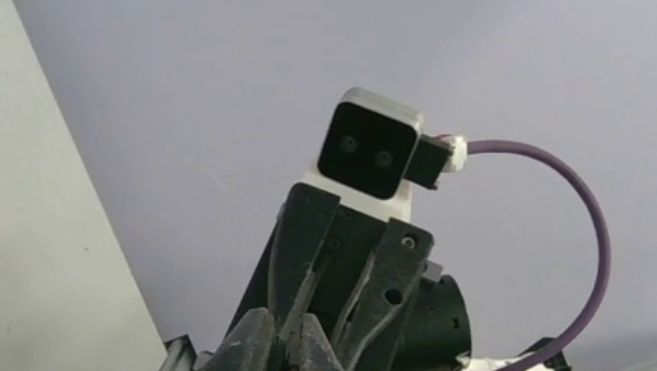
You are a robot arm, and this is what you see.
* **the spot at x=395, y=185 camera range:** 31.6 cm
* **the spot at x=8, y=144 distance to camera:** 59.9 cm
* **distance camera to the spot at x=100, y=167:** 79.6 cm
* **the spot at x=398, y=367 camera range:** 36.5 cm
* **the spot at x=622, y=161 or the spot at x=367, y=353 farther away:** the spot at x=622, y=161
